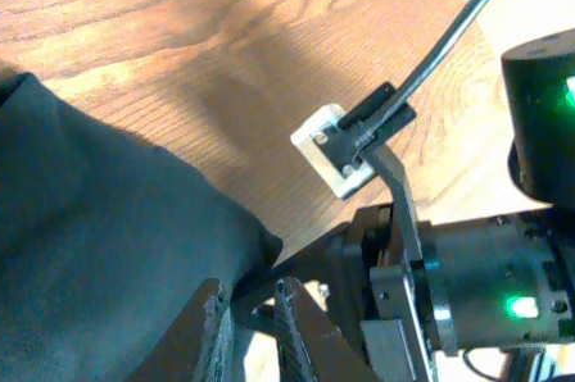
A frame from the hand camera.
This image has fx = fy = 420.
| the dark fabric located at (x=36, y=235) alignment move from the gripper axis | left by 3.6 inches, then down by 1.5 inches |
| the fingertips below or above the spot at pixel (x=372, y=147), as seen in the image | below |
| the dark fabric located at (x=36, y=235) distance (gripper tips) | 4.9 inches |
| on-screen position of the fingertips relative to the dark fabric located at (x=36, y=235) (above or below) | below |
